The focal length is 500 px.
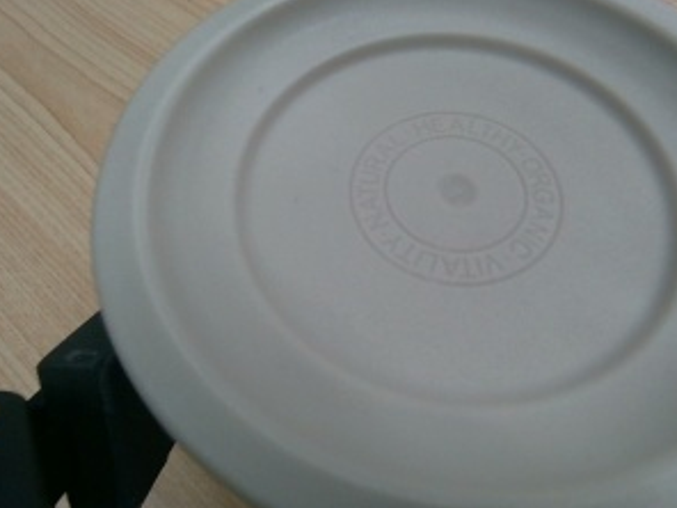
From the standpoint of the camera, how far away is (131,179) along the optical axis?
0.243 feet

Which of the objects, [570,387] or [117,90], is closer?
[570,387]

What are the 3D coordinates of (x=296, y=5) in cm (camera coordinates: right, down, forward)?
(-0.7, -4.4, 8.8)

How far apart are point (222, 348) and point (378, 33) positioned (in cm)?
6.1

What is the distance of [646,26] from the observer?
3.20 inches

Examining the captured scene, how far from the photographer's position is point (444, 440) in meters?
0.06

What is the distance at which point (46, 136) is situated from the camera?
0.578ft

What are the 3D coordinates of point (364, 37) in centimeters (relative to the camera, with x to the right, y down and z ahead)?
(0.5, -3.9, 8.9)

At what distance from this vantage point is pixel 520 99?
0.08 m

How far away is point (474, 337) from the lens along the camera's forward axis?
0.07 meters

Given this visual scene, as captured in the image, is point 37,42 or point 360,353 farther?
point 37,42

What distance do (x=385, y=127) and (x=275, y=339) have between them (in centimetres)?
4.0

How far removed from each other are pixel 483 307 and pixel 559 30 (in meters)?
0.05

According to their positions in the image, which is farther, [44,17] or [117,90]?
[44,17]

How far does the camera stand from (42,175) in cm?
16.8

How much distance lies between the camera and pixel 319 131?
0.276 ft

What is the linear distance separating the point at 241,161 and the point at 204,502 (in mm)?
84

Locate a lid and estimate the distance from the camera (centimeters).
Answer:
[460, 463], 5.7 centimeters
